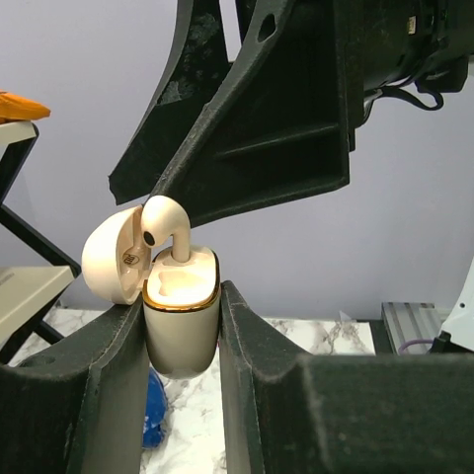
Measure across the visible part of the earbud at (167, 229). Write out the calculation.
Real size: about 1.6 cm
Endpoints: (142, 229), (190, 229)
Apparent size = 190 - 142 = 48 px
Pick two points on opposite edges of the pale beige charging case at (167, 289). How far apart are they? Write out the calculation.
Real size: about 5.1 cm
Endpoints: (109, 218), (216, 349)
Apparent size = sqrt((216 - 109)^2 + (349 - 218)^2) = 169 px
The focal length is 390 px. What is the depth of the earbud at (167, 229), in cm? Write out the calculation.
Distance = focal length * real size / apparent size = 390 * 1.6 / 48 = 13.0 cm
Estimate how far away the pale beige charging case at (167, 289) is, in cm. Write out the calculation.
Distance = focal length * real size / apparent size = 390 * 5.1 / 169 = 11.8 cm
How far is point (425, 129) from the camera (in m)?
0.62
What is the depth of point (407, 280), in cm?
72.9
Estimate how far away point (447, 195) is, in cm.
65.3
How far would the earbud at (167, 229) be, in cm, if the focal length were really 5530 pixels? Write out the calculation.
Distance = focal length * real size / apparent size = 5530 * 1.6 / 48 = 184.3 cm
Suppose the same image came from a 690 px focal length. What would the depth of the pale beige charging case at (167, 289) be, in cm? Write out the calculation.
Distance = focal length * real size / apparent size = 690 * 5.1 / 169 = 20.8 cm
